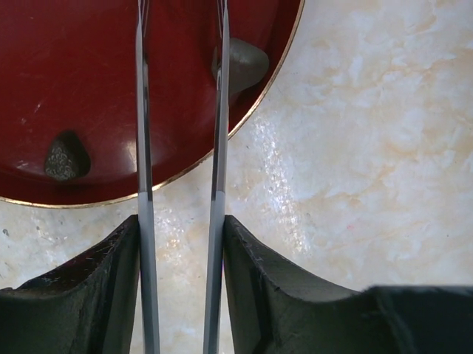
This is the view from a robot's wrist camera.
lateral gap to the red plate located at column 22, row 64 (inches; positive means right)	-4.3
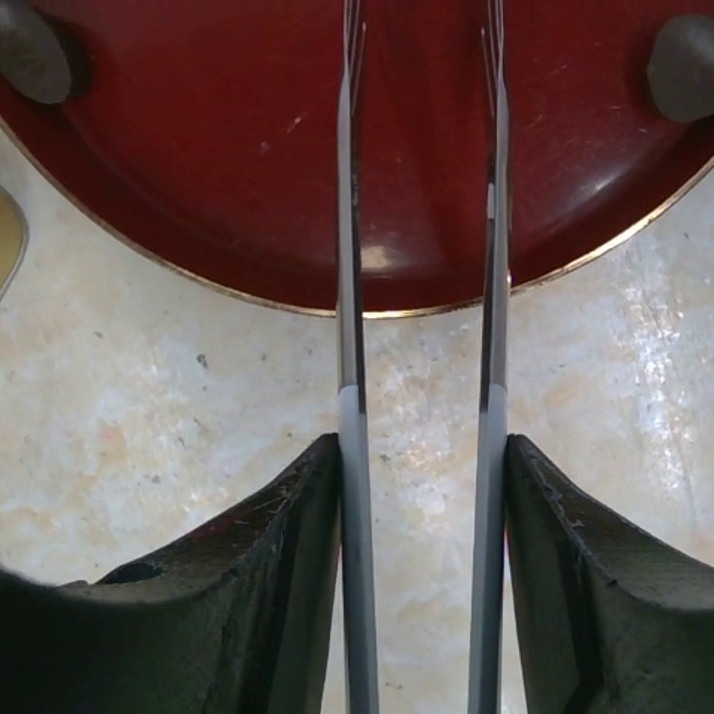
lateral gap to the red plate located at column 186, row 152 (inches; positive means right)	-3.6
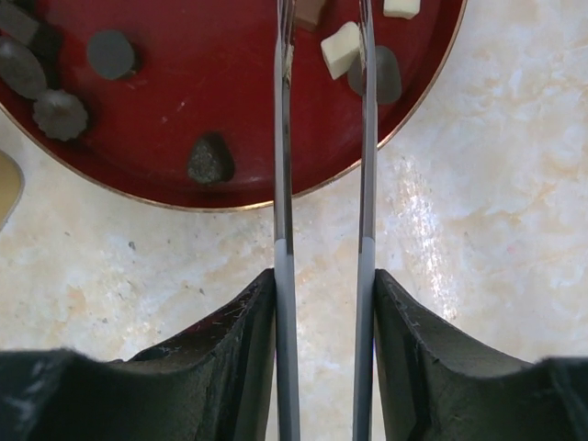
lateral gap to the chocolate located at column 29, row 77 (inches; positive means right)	-7.0
